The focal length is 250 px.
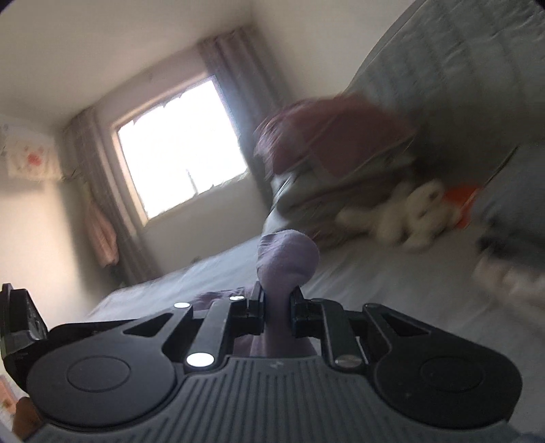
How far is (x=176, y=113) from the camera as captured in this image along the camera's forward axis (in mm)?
2528

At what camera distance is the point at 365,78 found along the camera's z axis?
1.00 meters

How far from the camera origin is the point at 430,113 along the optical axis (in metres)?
0.66

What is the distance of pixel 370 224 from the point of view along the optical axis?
2.153 feet

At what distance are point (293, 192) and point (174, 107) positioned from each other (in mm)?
2475

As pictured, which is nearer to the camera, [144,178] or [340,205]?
[340,205]

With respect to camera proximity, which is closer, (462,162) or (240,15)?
(462,162)

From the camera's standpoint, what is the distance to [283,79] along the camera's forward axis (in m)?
2.38

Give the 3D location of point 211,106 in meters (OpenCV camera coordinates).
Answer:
(-0.711, -1.333, 2.538)

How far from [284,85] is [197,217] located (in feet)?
5.48

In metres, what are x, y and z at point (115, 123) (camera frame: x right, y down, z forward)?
(-1.885, -1.214, 2.392)

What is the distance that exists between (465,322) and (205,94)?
9.749ft

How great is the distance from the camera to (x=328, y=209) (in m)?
0.77

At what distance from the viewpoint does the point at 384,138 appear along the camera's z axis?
2.029 ft

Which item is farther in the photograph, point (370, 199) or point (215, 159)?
point (215, 159)

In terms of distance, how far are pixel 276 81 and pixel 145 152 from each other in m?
1.66

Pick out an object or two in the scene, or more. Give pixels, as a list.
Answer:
- bright window (177, 147)

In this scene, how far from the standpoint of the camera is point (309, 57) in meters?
1.57
